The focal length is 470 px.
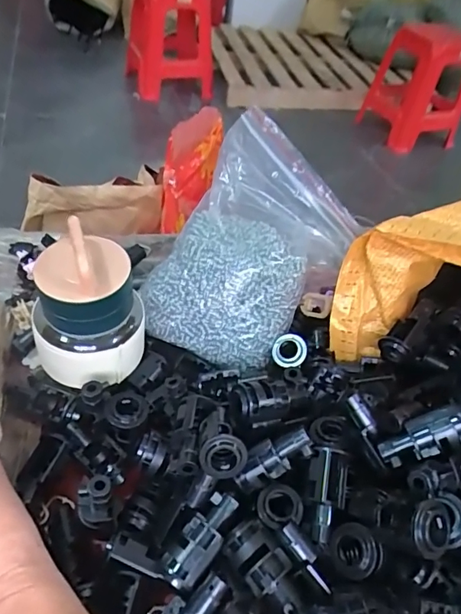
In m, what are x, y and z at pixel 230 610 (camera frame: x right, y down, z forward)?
(0.000, 0.159, 0.246)

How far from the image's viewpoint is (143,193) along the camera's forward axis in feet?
2.227

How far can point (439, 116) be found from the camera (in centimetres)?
223.3

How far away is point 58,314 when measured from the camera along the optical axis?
0.301 metres

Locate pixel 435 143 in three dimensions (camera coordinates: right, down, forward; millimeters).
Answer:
(946, -755, 2166)

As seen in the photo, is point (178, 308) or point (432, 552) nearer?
point (432, 552)

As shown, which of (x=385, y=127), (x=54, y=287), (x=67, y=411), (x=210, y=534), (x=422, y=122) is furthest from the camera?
(x=385, y=127)

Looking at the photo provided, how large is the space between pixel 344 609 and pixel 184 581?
0.269ft

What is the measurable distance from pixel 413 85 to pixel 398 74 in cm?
51.0

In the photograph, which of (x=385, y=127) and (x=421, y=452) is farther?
(x=385, y=127)

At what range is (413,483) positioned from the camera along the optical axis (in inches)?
9.79

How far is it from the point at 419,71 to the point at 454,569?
193.9 cm

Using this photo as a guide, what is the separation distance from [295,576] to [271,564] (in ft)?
0.045

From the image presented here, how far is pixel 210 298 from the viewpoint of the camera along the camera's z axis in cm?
35.3

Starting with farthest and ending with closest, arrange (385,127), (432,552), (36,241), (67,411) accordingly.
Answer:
(385,127) > (36,241) > (67,411) > (432,552)

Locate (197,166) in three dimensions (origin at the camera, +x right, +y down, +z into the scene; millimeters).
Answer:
(-52, -222, 744)

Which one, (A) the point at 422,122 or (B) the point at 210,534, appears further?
(A) the point at 422,122

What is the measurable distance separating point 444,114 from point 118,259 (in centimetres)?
239.2

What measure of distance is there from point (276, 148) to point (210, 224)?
3.37 inches

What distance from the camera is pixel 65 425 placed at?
1.081ft

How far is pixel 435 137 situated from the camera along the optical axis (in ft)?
6.969

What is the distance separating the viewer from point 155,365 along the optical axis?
14.28 inches

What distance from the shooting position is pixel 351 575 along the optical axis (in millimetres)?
246
